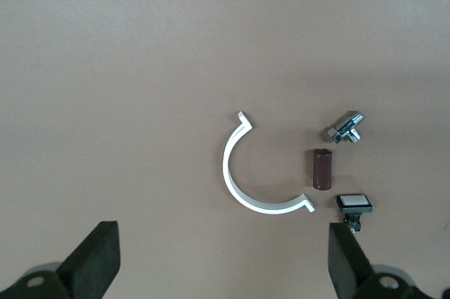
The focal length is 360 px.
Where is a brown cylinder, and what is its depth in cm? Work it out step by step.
Position in the image: (321, 155)
Edges: (322, 149), (322, 190)
Size in the image = 190 − 149 = 41 px
Real size ≈ 6.6 cm
Depth = focal length × real size / size in the image = 360 × 6.6 / 41 = 58.0 cm
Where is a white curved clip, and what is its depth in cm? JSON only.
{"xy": [301, 201], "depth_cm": 57.5}
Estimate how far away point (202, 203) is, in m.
0.594
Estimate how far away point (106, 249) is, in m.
0.136
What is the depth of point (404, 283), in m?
0.106
